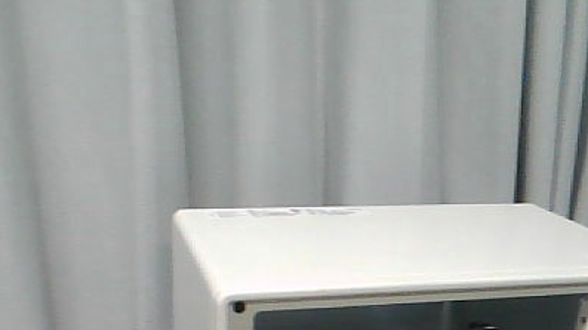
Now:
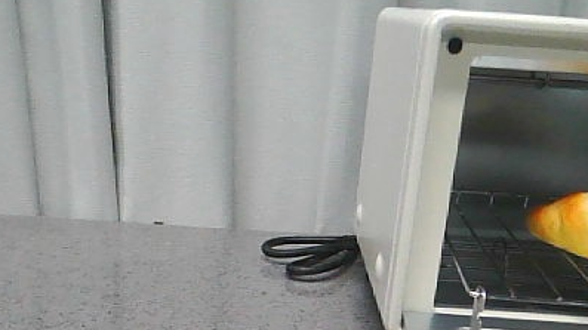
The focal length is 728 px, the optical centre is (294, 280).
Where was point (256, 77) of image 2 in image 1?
[67, 250]
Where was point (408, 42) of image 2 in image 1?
[202, 286]
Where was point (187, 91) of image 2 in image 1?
[0, 270]
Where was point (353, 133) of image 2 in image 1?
[163, 289]
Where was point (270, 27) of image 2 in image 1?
[75, 207]
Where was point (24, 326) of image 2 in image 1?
out of view
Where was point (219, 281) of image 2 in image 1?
out of view
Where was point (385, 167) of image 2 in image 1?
out of view
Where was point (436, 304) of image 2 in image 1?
out of view
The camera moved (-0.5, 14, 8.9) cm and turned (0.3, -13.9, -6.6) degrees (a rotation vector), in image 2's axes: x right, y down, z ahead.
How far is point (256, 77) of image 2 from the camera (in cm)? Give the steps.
In image 1: (67, 250)
Lens distortion: small
Without the rotation = (67, 250) rotated by (-0.3, 13.9, 6.6) degrees = (255, 240)
Disparity in y = 240 − 77 = 163 px
Pixels from centre = 240 − 280 = -40 px
Depth = (focal length × move down − pixels from centre × move ahead) / disparity = (728 × 14 − (-40) × 8.9) / 163 = (10192 − (-356)) / 163 = 10548 / 163 = 64.7 cm
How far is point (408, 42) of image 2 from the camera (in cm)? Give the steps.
In image 1: (202, 286)
Lens distortion: small
Without the rotation = (202, 286) rotated by (-0.3, 13.9, 6.6) degrees = (379, 289)
Disparity in y = 289 − 42 = 247 px
Pixels from centre = 289 − 280 = 9 px
Depth = (focal length × move down − pixels from centre × move ahead) / disparity = (728 × 14 − 9 × 8.9) / 247 = (10192 − 80.1) / 247 = 10111.9 / 247 = 40.9 cm
